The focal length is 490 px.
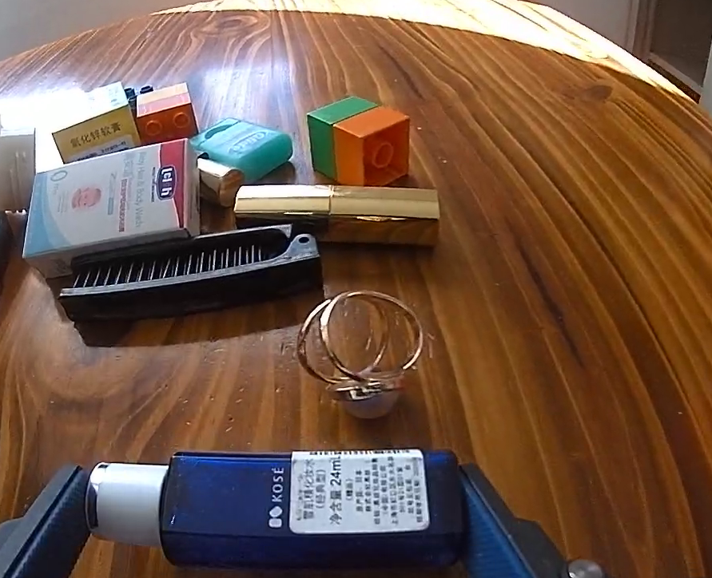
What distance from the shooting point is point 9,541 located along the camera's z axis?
6.6 cm

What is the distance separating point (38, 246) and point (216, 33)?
1.311ft

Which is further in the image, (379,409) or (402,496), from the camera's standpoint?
(379,409)

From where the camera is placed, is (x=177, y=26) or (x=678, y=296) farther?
(x=177, y=26)

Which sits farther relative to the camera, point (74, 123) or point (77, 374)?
point (74, 123)

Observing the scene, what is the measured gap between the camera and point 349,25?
458mm

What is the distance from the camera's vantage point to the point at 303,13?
50.8 centimetres

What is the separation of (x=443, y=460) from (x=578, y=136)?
0.828 feet

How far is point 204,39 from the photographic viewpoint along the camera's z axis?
0.458 meters

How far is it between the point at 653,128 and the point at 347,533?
354mm

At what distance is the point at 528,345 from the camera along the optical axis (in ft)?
0.541

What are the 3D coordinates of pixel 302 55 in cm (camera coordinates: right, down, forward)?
(-3.8, -20.1, 38.7)

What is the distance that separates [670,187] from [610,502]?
20.6 centimetres

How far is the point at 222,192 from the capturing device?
0.702ft

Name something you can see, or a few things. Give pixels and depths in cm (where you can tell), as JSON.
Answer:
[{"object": "blue bottle", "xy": [309, 520], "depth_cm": 9.6}, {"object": "ring", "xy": [361, 346]}]

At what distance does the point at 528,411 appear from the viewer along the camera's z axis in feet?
0.480

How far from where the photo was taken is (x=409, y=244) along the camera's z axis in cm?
20.2

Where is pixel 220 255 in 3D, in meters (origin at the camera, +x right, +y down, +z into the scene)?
(-0.051, -0.013, 0.181)
